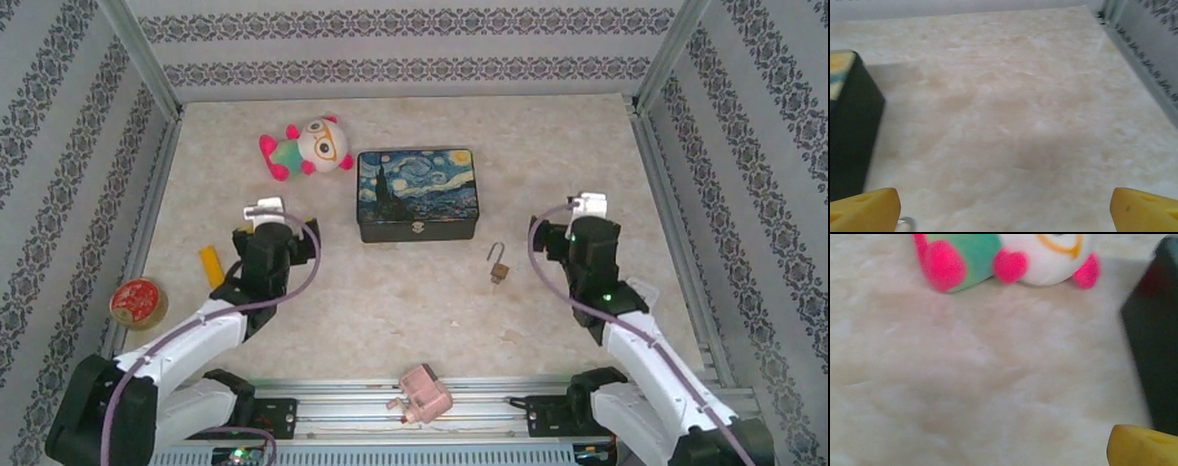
1. how far do I still have to push forward to be even with the tin box at pixel 1173,346
(A) 7.3 cm
(B) 10.9 cm
(B) 10.9 cm
2. For alignment with the tin box at pixel 1173,346, what lateral step should the arm take?
(A) right 14.7 cm
(B) left 14.7 cm
(A) right 14.7 cm
